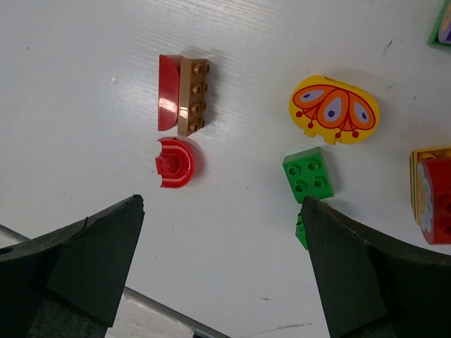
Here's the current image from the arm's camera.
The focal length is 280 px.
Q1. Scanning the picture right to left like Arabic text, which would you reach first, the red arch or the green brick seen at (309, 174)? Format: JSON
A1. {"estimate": "the green brick"}

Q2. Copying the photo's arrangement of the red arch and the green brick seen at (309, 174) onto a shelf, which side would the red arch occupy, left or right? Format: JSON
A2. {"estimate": "left"}

